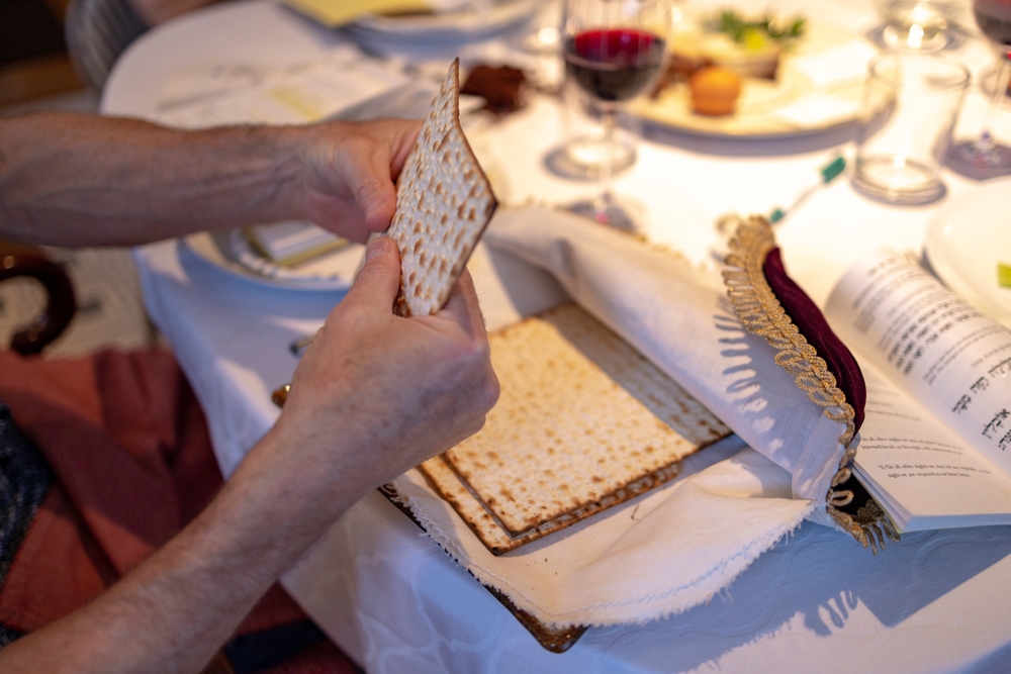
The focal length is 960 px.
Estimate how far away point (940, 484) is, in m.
0.599
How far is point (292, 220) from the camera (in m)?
0.840
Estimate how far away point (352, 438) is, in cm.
58.2
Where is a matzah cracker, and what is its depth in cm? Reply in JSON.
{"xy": [566, 431], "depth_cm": 67.9}
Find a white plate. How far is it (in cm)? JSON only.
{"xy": [773, 97], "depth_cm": 103.2}
